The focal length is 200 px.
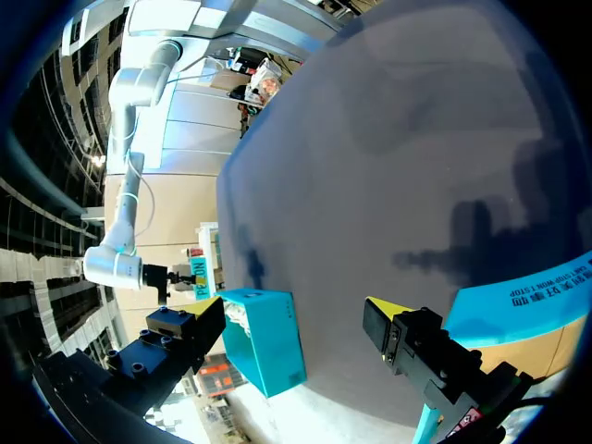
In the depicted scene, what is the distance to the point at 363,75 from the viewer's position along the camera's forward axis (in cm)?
29.4

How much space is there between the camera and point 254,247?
2.263ft

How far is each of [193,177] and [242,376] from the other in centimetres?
423.8

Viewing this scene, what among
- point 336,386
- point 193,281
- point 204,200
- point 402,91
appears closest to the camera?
point 402,91

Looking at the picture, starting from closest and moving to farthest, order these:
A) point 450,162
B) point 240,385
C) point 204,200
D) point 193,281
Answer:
point 450,162
point 193,281
point 204,200
point 240,385

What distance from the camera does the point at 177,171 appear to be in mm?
1926

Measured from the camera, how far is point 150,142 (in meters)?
1.44

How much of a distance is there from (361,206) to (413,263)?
137 millimetres

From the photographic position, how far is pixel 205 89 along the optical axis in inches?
90.94

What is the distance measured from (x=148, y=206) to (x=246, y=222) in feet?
5.84

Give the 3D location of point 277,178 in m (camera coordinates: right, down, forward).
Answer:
(-0.048, -0.139, 0.556)

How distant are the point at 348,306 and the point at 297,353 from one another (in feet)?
0.82

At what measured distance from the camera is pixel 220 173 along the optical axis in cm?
105.4

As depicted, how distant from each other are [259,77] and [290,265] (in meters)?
2.40

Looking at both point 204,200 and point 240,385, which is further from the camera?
point 240,385

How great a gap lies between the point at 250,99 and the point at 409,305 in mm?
2778

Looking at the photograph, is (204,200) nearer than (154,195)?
No

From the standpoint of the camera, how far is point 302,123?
459mm

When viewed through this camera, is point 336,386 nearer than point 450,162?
No

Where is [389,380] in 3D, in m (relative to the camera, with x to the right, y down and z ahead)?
(0.187, 0.301, 0.259)

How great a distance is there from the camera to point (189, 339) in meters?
0.07

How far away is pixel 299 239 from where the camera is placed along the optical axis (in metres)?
0.48

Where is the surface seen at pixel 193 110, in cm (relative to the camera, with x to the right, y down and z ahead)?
(-141.8, -163.8, 213.3)
